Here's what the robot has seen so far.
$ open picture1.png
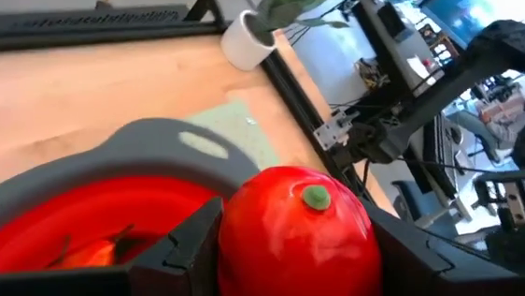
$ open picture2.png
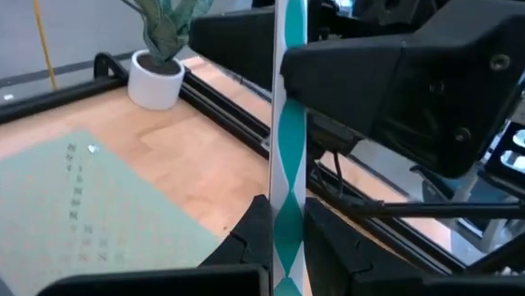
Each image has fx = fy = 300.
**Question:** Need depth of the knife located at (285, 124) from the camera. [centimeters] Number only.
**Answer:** 9.0

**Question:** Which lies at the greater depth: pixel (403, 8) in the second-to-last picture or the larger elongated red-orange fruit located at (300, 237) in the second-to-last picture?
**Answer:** pixel (403, 8) in the second-to-last picture

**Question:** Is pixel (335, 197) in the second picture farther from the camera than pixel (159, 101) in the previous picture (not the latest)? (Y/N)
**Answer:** Y.

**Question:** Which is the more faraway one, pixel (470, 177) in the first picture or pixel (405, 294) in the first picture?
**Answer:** pixel (470, 177) in the first picture

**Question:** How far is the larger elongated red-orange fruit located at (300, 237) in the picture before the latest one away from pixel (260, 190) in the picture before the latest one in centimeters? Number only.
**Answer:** 1.8

